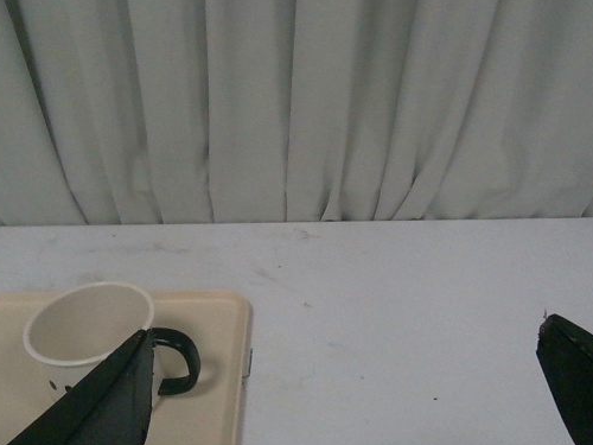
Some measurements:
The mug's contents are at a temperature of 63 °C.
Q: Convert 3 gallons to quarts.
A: 12 quarts
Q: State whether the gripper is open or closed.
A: The gripper is open.
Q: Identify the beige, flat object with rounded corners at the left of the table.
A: It is a tray.
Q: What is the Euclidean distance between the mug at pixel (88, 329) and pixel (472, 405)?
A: approximately 0.335 m
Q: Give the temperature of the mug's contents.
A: 63 °C
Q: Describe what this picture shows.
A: A white mug with a black handle sits on a beige tray on a white table in front of pale grey curtains, with dark gripper fingers at either side.
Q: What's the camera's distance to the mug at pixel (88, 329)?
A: approximately 0.406 m
